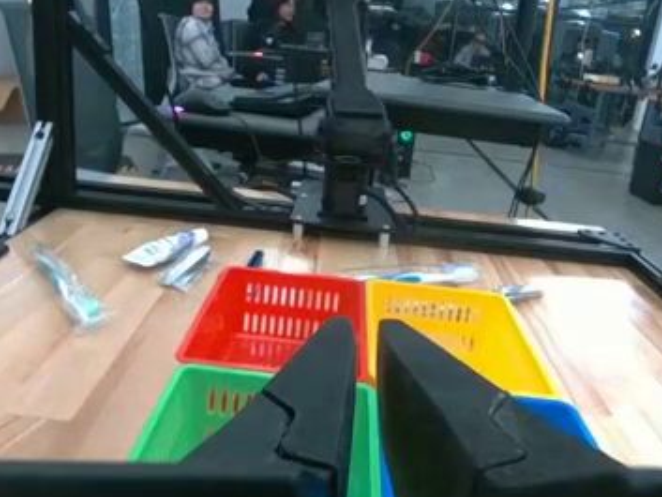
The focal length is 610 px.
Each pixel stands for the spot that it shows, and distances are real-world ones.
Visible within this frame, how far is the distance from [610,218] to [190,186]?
3.68 metres

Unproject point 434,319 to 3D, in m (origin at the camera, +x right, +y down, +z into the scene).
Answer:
(0.083, 0.057, 0.496)

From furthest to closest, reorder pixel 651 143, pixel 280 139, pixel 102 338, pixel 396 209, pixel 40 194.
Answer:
pixel 651 143 > pixel 280 139 > pixel 396 209 > pixel 40 194 > pixel 102 338

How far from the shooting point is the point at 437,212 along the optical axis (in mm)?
876

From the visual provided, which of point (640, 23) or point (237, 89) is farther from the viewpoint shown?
point (640, 23)

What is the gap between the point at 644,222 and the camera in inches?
154.59

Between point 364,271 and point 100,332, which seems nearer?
point 100,332

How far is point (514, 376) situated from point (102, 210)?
0.56 meters

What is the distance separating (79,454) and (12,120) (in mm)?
4384

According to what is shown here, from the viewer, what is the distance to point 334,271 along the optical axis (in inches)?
25.91

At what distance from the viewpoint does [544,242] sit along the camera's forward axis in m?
0.78

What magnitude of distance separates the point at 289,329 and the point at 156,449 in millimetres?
206

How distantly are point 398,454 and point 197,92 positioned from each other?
47.50 inches

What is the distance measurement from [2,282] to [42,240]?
11.0 cm

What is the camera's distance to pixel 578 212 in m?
3.96

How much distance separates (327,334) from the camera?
0.10 meters

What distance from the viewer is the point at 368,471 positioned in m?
0.28

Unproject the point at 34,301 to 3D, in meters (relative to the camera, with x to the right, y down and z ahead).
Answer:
(-0.255, 0.045, 0.520)

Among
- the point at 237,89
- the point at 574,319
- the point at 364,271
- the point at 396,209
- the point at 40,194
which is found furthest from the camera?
the point at 237,89

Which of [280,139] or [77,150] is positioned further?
[280,139]

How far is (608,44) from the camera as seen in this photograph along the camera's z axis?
4605 mm

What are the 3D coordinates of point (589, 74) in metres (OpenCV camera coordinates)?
(1.968, -1.327, 4.625)

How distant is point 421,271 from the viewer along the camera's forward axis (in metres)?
0.68
